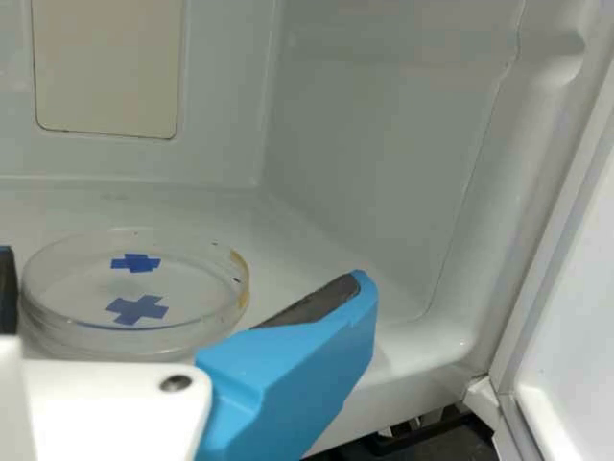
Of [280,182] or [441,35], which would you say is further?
[280,182]

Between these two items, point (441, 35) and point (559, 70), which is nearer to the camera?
point (559, 70)

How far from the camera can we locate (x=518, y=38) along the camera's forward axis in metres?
0.18

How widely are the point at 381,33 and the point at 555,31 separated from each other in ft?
0.38

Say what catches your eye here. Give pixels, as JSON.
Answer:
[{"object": "clear round petri dish", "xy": [183, 305]}]

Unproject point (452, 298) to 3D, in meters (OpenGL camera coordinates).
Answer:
(0.074, -0.035, -0.218)

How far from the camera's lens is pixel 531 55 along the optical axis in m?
0.18

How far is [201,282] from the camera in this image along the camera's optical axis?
210 mm

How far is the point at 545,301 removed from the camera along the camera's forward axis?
17.5 cm

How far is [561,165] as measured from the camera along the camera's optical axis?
17.7 centimetres

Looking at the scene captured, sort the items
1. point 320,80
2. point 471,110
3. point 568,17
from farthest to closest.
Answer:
point 320,80 → point 471,110 → point 568,17

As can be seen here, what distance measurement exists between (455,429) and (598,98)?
0.18 metres

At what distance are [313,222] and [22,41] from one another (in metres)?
0.25

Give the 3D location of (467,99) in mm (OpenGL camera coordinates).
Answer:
(78, 65, -209)

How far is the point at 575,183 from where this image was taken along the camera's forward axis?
0.551 ft

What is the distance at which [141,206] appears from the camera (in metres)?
0.33

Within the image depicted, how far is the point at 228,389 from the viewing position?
7.2 cm

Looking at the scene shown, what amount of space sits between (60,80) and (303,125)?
7.41 inches
